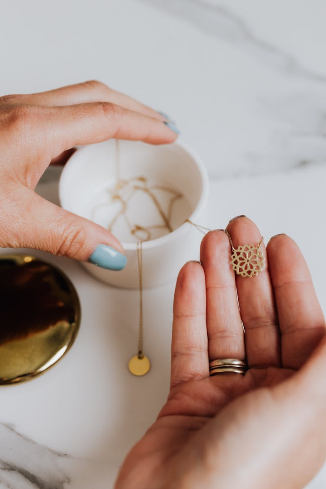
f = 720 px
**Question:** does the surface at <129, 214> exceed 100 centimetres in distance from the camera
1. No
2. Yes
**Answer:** 1

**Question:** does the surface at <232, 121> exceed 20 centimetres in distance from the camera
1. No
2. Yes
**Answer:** 2

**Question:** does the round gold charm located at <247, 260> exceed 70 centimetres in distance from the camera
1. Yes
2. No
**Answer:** 2

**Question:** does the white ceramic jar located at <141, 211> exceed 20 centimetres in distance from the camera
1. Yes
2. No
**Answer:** 1

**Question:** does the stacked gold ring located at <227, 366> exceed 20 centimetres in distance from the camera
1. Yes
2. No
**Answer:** 1

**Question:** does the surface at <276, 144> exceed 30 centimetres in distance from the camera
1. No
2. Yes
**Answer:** 2

